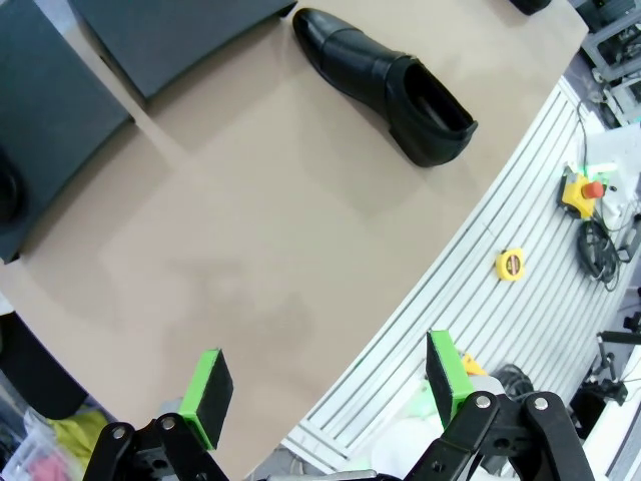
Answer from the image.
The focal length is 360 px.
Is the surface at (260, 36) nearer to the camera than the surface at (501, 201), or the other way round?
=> The surface at (260, 36).
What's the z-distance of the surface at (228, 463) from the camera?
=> 38.6 cm.
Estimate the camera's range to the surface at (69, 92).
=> 29.0 cm.
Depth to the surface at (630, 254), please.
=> 71.7 cm.
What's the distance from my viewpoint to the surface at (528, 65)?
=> 53.4 cm.
